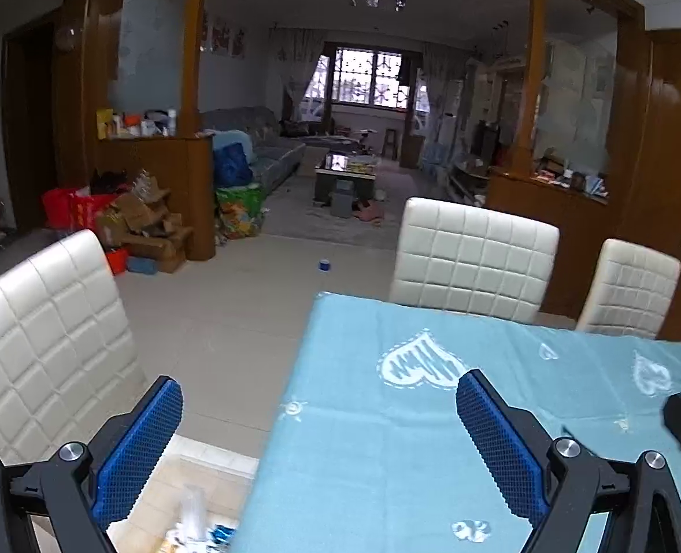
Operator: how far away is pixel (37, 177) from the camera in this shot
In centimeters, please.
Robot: Roughly 229.0 cm.
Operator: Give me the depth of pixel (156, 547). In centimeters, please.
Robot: Roughly 42.4 cm.
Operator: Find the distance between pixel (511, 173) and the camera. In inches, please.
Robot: Roughly 72.9 in.
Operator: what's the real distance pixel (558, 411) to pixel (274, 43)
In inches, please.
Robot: Roughly 232.3 in.
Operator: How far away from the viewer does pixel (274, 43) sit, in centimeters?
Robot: Roughly 467.5 cm.
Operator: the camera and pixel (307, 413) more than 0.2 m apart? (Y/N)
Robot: Y.
